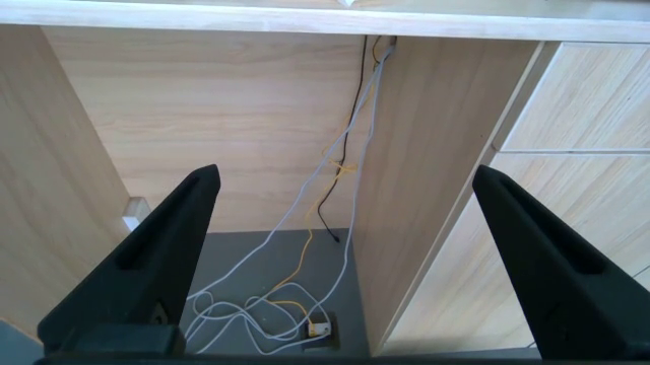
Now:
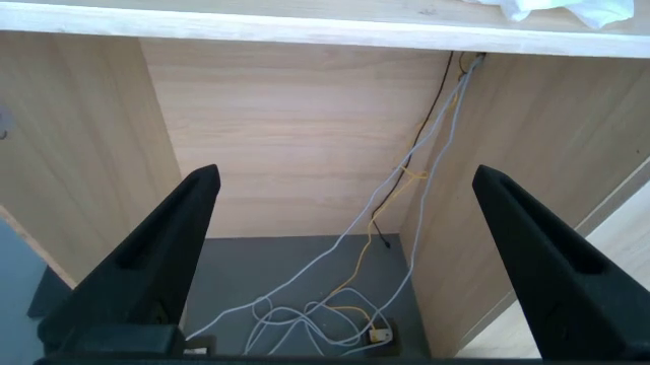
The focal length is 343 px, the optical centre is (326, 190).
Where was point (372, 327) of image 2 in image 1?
[309, 322]
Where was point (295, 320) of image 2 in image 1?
[233, 315]
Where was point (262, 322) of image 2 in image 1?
[201, 317]
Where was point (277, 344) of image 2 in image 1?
[214, 338]
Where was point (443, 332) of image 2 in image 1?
[375, 326]
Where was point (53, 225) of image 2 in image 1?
out of view
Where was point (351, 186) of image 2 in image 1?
[291, 180]
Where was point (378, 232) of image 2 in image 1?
[325, 227]
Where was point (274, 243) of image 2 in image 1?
[222, 239]
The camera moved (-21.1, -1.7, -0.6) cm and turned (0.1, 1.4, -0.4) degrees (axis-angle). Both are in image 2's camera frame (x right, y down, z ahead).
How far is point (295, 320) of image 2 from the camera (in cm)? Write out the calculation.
Match in image 1: (233, 315)
Lens distortion: small
With the camera's turn undone = (233, 315) rotated by (-0.1, -1.4, 0.4) degrees = (223, 316)
Shift in x = 223 − 295 = -72 px
Pixels from centre = 223 − 326 = -103 px
Depth = (focal length × move right − pixels from centre × move ahead) / shift = (343 × (-21.1) − (-103) × (-0.6)) / (-72) = (-7237.3 − 61.8) / (-72) = -7299.1 / (-72) = 101.4 cm
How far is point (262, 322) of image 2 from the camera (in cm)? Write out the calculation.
Match in image 1: (201, 317)
Lens distortion: small
With the camera's turn undone = (201, 317) rotated by (-0.1, -1.4, 0.4) degrees = (190, 318)
Shift in x = 190 − 262 = -72 px
Pixels from centre = 190 − 326 = -136 px
Depth = (focal length × move right − pixels from centre × move ahead) / shift = (343 × (-21.1) − (-136) × (-0.6)) / (-72) = (-7237.3 − 81.6) / (-72) = -7318.9 / (-72) = 101.7 cm
